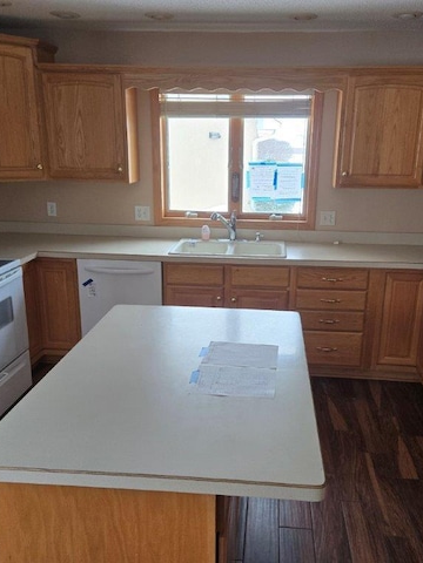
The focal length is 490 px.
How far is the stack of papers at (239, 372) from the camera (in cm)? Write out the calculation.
Edges: (191, 373), (276, 378)
True size ≈ 26.4 cm
Size in pixels = √((276 − 191)² + (378 − 373)²) = 85 px
Depth = focal length × true size ÷ size in pixels = 490 × 26.4 ÷ 85 = 152.2 cm
